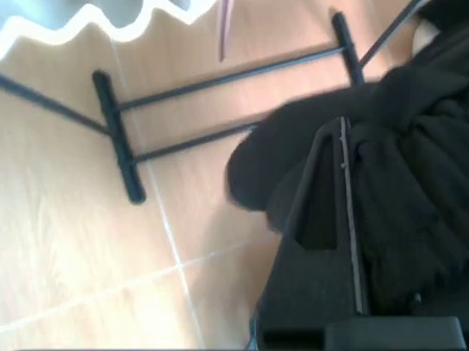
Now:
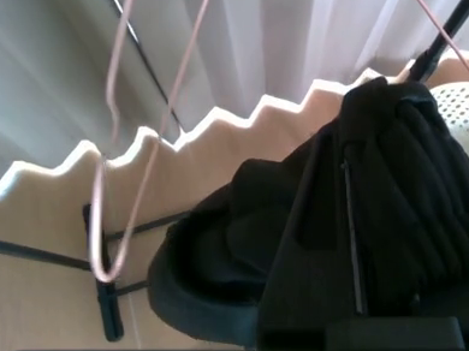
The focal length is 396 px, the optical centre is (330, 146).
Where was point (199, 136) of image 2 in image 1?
[212, 5]
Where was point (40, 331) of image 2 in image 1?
[64, 192]
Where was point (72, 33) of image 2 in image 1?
out of view
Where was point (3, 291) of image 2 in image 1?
[21, 154]
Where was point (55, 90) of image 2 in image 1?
out of view
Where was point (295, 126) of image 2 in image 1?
out of view
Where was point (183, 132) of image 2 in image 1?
out of view
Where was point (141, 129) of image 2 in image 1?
out of view
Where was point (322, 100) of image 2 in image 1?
out of view
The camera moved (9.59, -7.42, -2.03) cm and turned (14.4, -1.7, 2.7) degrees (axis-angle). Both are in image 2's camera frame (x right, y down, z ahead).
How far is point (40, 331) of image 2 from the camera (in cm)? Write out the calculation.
In image 1: (64, 192)
Lens distortion: too large to triangulate
Estimated depth ~ 109.6 cm
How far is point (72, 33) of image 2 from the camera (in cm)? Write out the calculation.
In image 1: out of view, so can't triangulate
Estimated depth ~ 82.5 cm
